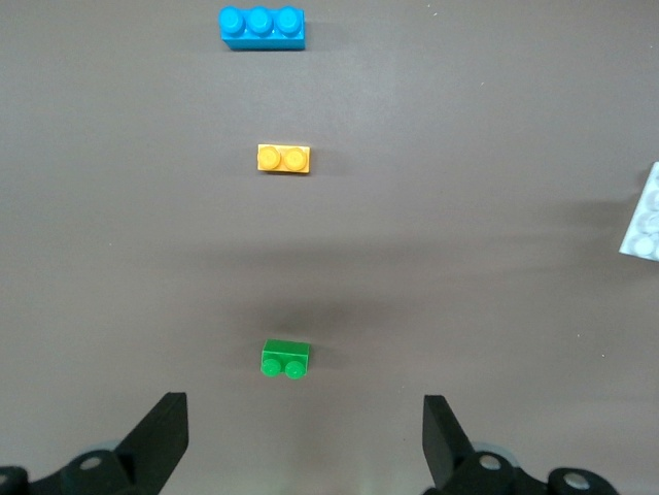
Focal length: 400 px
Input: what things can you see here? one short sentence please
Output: there's a blue brick, a yellow brick, a green brick, part of a pale bluish-white brick and two black gripper fingers on a grey surface.
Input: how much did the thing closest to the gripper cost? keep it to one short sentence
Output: i can't tell what it cost from a photo.
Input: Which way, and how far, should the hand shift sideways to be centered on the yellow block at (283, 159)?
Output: Left 1.9 inches
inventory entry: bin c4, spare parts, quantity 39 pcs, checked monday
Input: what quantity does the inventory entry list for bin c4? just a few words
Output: 39 pcs
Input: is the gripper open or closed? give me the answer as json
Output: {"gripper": "open"}
